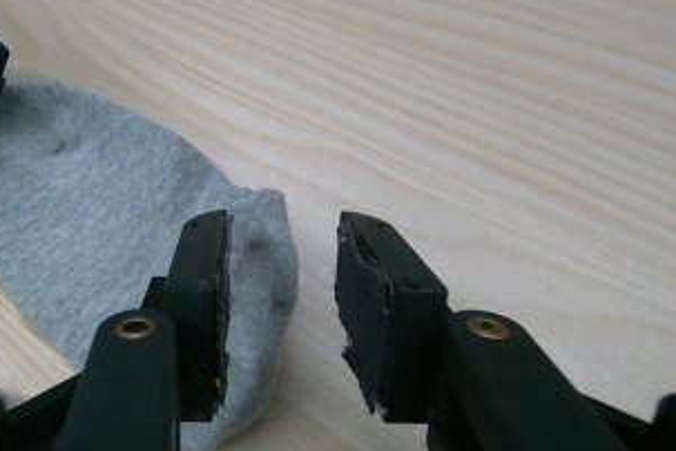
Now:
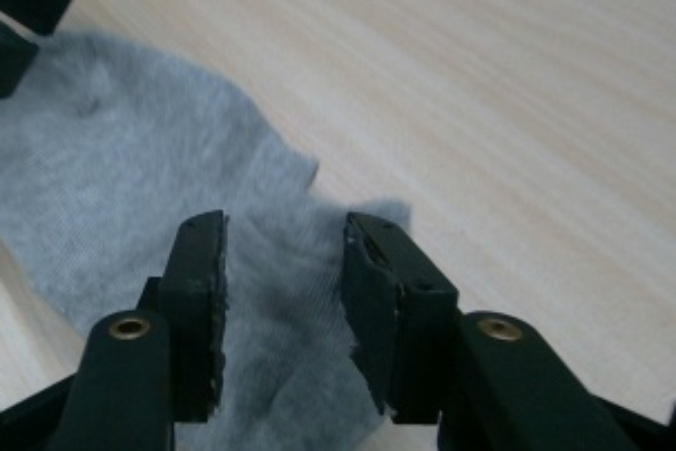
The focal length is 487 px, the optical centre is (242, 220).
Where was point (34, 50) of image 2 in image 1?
moved
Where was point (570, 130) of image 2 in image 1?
[303, 269]
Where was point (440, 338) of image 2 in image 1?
on the gripper
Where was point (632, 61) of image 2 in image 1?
[371, 164]
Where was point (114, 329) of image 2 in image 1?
on the gripper
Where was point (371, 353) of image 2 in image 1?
on the gripper
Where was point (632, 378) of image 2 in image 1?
out of view
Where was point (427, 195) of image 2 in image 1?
hidden
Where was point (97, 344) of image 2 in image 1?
on the gripper
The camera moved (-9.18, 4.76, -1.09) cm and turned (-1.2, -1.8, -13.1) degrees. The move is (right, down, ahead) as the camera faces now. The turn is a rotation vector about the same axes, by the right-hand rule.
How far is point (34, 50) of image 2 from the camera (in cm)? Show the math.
In image 1: it moved, so can't triangulate
Depth ≈ 13.1 cm
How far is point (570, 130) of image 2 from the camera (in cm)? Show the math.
In image 1: (303, 269)
Lens distortion: small
Without the rotation = (303, 269) rotated by (1.2, 1.8, 13.1) degrees = (307, 273)
Shift in x = 307 − 570 = -263 px
Pixels from centre = 307 − 242 = 65 px
Depth = (focal length × move right − pixels from centre × move ahead) / shift = (487 × (-9.18) − 65 × (-1.09)) / (-263) = (-4470.66 − (-70.85)) / (-263) = -4399.81 / (-263) = 16.7 cm
